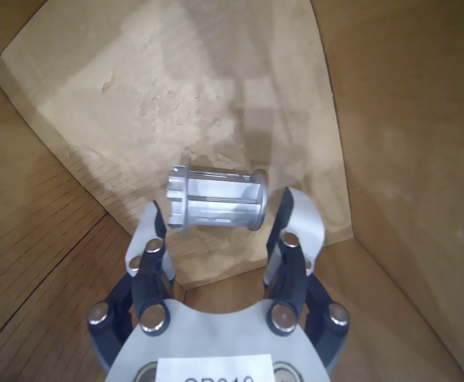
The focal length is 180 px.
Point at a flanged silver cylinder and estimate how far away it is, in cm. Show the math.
Location: (221, 196)
Edge pixels: (168, 198), (267, 194)
Size in the image = sqrt((267 - 168)**2 + (198 - 194)**2) = 99 px
True size ~ 6.6 cm
Depth = focal length * true size / size in the image = 180 * 6.6 / 99 = 12.0 cm
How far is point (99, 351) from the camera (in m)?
0.058
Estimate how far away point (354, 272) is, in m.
0.162
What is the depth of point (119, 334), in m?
0.066
